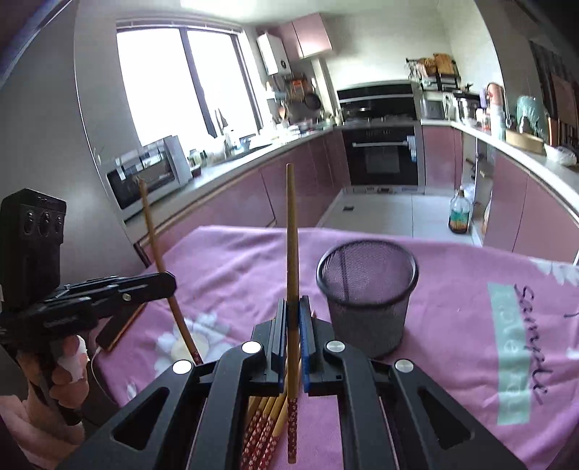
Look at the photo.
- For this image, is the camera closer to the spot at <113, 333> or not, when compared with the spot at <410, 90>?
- Yes.
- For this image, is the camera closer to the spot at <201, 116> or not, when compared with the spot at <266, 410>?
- No.
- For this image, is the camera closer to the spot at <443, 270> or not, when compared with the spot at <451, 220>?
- Yes.
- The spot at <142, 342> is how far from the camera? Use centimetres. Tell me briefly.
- The depth is 28.2 cm.
